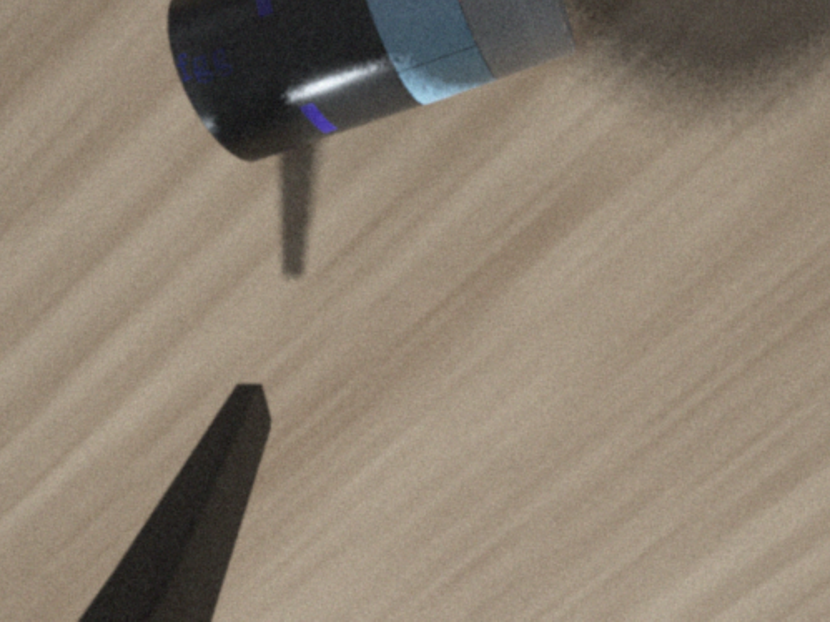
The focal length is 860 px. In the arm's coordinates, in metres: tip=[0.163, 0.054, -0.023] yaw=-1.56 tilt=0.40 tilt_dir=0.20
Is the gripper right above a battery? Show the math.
Battery: pixel (373, 19)
Spot straight below the gripper: (556, 371)
Offset right in the picture ≈ -0.020 m
Offset up in the picture ≈ 0.056 m
Picture right, in the arm's axes = (cos(yaw), sin(yaw)) = (cos(-1.56), sin(-1.56)) = (0.011, -1.000)
Picture up, in the arm's axes = (-sin(yaw), cos(yaw)) = (1.000, 0.011)
Move = offset right · picture right + offset up · picture up = -0.020 · (0.011, -1.000) + 0.056 · (1.000, 0.011) = (0.056, 0.021) m
Goal = tip + move = (0.163, 0.054) + (0.056, 0.021) = (0.219, 0.075) m
Length of the move = √(0.056² + 0.021²) = 0.060 m
Lined up (within 0.02 m)? 0.060 ≥ 0.02, so no
